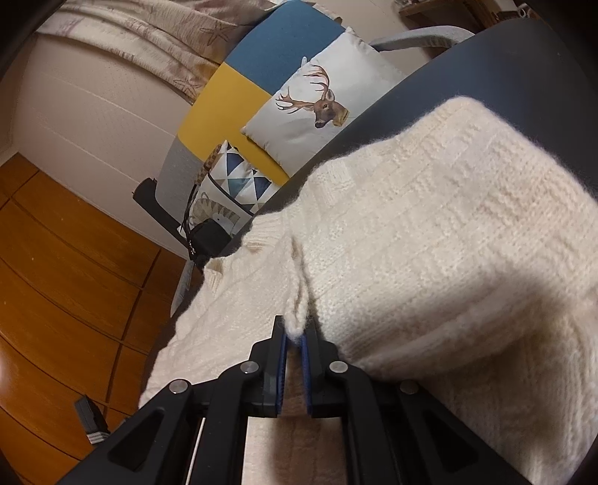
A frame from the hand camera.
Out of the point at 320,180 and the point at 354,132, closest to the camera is the point at 320,180.
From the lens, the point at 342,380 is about 6.7 centimeters away.
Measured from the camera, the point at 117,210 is 122.4 centimeters away.
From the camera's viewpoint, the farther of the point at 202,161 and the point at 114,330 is the point at 114,330.
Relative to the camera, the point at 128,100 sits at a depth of 74.0 centimeters.
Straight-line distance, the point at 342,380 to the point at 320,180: 16.1 centimeters.
